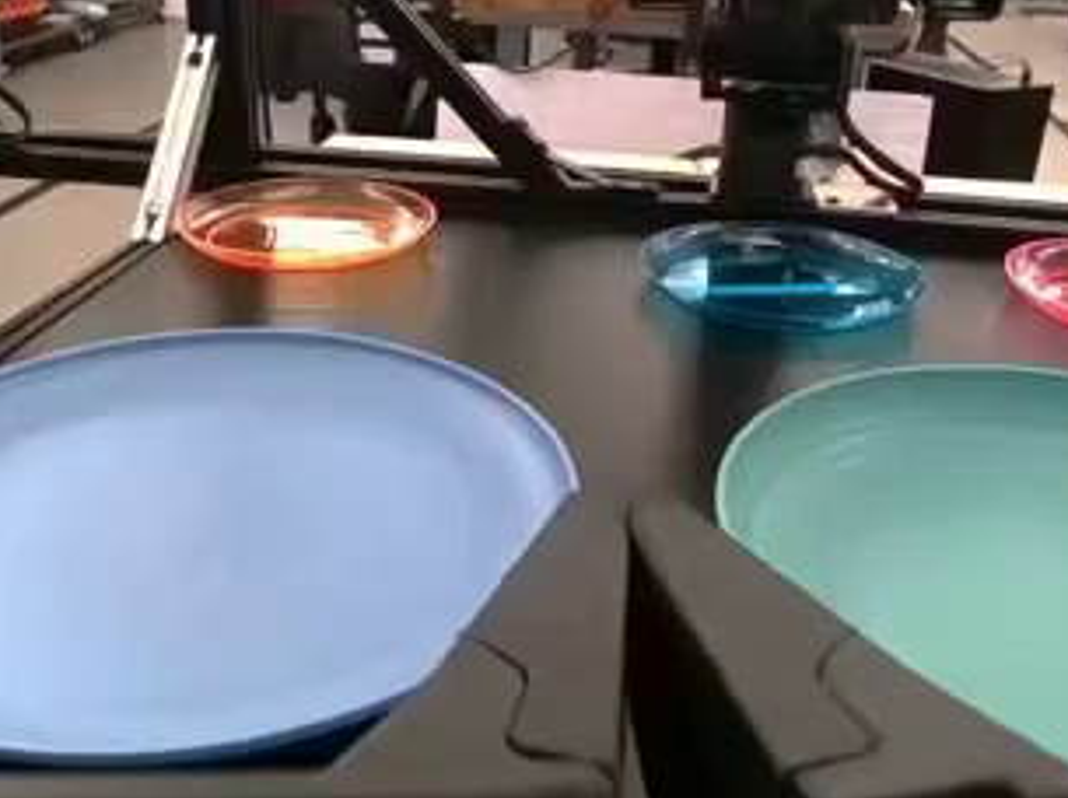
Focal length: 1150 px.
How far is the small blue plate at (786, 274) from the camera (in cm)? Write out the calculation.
Real span ≈ 15.0 cm
Edge pixels: (641, 272), (921, 284)
Apparent span = √((921 − 641)² + (284 − 272)²) = 280 px
Distance from the camera = focal length × real span ÷ apparent span = 1150 × 15.0 ÷ 280 = 61.6 cm
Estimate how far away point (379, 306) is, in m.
0.60
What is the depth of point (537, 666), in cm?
7.1
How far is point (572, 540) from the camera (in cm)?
9.3
